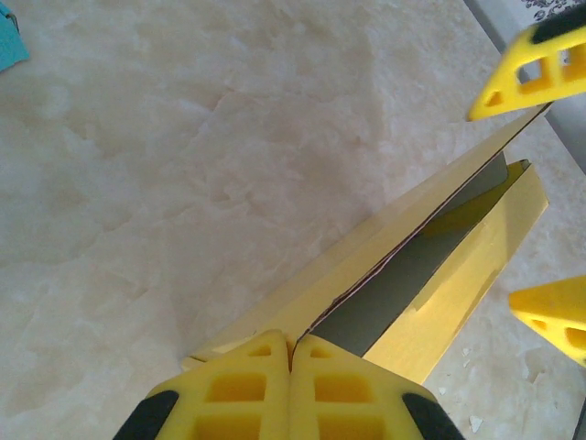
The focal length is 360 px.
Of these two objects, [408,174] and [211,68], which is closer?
[211,68]

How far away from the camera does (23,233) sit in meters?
0.20

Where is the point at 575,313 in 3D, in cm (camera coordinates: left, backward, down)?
(-12.7, -15.6, 4.0)

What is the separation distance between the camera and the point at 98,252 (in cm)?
21.6

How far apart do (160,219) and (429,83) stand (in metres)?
0.37

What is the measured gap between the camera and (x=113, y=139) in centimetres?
24.2

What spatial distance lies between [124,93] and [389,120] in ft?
0.84

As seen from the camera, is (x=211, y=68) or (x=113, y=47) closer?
(x=113, y=47)

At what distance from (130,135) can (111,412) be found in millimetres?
173

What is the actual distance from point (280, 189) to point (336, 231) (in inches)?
2.31

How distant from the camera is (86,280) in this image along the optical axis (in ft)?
0.68

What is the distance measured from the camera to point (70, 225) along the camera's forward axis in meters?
0.21

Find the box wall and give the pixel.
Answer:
[366, 265]

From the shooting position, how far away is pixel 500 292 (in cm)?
37.0

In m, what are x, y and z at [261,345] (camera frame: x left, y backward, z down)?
(0.006, -0.083, 0.028)

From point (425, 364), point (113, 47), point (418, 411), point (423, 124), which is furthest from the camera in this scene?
point (423, 124)

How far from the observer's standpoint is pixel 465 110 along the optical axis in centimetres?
45.4

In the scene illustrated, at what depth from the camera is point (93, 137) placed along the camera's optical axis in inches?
9.30
